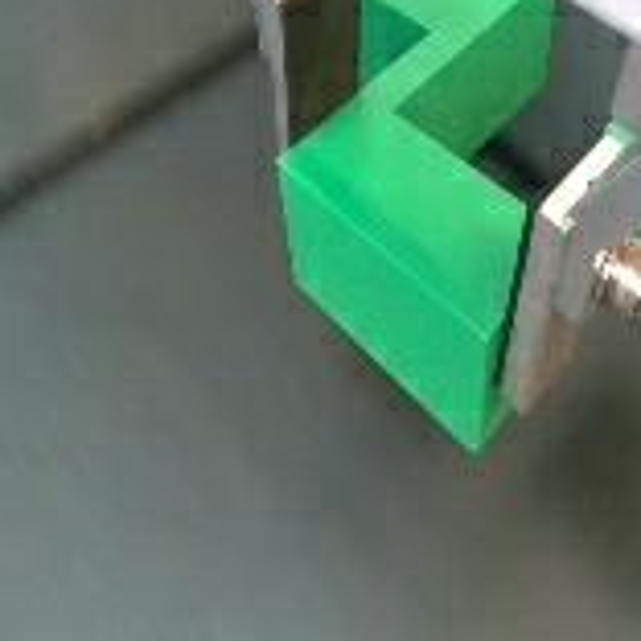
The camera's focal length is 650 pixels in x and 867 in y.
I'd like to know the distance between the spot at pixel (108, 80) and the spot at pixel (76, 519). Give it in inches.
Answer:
5.8 inches.
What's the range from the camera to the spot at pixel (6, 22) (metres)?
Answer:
0.259 metres.
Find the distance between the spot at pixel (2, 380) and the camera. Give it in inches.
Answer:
8.5 inches.
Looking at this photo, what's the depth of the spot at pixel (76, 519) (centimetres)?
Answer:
18.6 centimetres.
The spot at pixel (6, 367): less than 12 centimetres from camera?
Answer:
No.
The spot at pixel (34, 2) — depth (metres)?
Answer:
0.264 metres.
